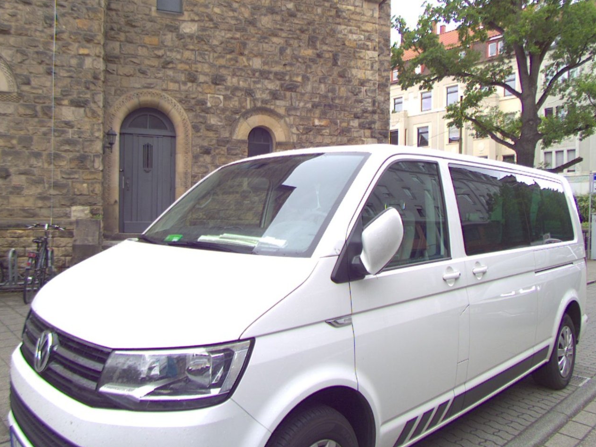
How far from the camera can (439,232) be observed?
2937 millimetres

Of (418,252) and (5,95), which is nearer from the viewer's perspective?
(418,252)

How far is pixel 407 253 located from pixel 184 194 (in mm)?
1605

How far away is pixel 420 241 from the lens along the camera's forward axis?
9.99ft

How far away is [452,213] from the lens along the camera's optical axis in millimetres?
2897

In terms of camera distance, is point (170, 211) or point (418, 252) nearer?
point (418, 252)

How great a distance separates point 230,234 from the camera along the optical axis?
8.95ft

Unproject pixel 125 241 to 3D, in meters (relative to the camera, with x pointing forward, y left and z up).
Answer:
(3.02, 1.15, -0.12)

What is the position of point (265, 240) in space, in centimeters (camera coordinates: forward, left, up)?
(225, 16, -8)

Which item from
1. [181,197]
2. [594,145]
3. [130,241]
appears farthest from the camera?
[594,145]

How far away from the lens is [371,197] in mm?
2381

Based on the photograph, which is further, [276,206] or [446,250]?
[276,206]

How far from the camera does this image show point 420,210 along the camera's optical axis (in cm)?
303

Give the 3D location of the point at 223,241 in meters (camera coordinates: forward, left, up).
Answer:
(2.36, 0.38, -0.09)

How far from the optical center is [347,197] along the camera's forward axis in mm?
2268

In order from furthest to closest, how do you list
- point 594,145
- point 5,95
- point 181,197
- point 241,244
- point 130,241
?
point 594,145, point 5,95, point 181,197, point 130,241, point 241,244

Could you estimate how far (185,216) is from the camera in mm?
3362

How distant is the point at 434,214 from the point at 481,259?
1.39 feet

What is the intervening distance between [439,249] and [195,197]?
1.72 metres

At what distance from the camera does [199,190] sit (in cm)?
341

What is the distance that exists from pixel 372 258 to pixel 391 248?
141mm

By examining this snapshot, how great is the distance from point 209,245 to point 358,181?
81cm

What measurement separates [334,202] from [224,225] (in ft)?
2.98
